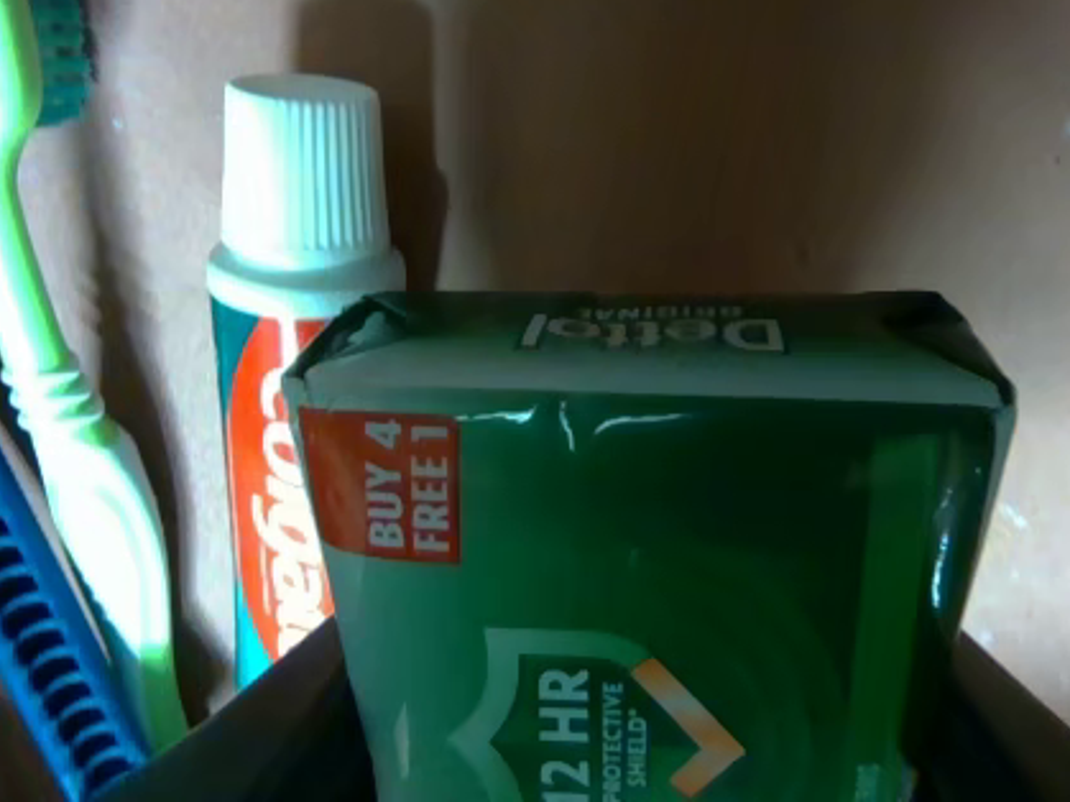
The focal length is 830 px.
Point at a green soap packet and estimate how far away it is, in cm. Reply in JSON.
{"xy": [655, 491], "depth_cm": 5.8}
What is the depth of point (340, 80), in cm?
9.4
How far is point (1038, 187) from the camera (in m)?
0.105
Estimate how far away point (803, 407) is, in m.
0.056
